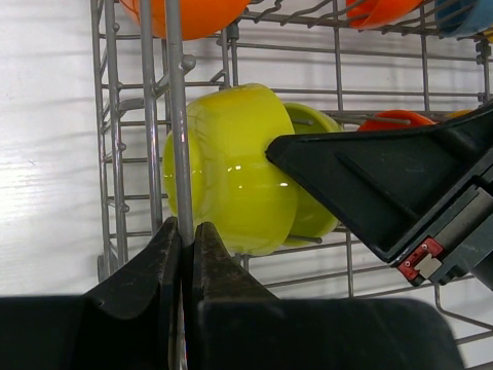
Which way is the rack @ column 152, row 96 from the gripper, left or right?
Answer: Left.
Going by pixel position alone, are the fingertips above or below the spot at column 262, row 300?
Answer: In the shot, the fingertips are above the spot at column 262, row 300.
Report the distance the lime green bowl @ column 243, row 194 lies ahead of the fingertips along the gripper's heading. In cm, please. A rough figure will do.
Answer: 5 centimeters.
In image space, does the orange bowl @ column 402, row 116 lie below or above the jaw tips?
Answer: The orange bowl @ column 402, row 116 appears above the jaw tips in the frame.
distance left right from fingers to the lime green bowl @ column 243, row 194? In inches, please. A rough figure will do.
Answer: Right by 1 inch.
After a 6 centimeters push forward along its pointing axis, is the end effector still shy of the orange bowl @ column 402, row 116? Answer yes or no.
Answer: Yes.
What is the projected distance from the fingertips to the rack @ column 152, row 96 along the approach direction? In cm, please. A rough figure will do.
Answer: 4 centimeters.
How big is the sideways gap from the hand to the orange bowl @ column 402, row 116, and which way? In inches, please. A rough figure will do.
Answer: Right by 6 inches.
